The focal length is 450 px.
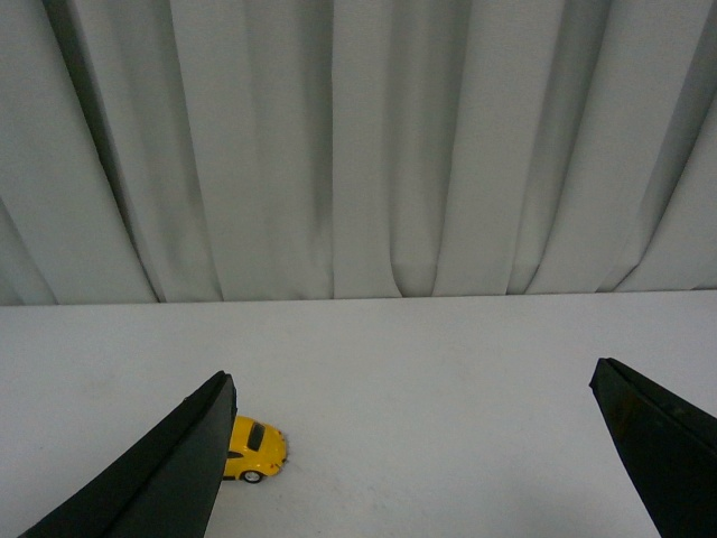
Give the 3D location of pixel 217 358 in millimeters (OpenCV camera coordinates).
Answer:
(-158, 94, 499)

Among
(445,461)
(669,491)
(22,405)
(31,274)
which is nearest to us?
(669,491)

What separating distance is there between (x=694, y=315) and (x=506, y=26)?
1.382ft

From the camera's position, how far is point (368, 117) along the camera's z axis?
415 millimetres

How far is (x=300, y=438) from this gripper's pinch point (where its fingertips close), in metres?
0.332

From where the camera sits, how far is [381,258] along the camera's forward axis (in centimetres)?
52.8

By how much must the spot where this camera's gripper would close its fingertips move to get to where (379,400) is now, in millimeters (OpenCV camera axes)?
(12, 102, 339)

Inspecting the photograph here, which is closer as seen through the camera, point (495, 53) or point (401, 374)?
point (495, 53)

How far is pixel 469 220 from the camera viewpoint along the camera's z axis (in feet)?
1.609

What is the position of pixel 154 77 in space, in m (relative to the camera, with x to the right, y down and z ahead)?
(-0.194, -0.186, 0.419)

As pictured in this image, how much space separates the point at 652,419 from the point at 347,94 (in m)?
0.377

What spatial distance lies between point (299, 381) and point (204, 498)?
0.388 metres

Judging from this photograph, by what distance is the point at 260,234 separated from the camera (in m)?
0.507

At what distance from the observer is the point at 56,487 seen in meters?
0.368

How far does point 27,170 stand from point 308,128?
30.1 cm

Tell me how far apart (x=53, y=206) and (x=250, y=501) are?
0.385 meters

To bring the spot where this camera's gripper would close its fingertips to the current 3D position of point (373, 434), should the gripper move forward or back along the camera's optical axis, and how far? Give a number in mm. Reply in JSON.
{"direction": "forward", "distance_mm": 305}

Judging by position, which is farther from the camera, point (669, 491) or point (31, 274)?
point (31, 274)

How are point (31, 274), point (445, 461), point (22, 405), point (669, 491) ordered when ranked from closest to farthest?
point (669, 491), point (445, 461), point (22, 405), point (31, 274)

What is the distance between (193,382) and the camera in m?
0.466

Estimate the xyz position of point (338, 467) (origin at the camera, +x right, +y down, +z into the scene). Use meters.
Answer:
(-0.017, 0.163, 0.375)

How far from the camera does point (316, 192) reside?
0.482 m

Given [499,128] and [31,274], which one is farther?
[31,274]

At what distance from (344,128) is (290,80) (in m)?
0.066

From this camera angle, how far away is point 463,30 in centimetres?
40.3

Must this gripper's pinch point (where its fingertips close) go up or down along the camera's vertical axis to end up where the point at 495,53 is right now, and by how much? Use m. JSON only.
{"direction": "up", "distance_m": 0.216}

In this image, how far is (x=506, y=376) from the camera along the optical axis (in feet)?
1.524
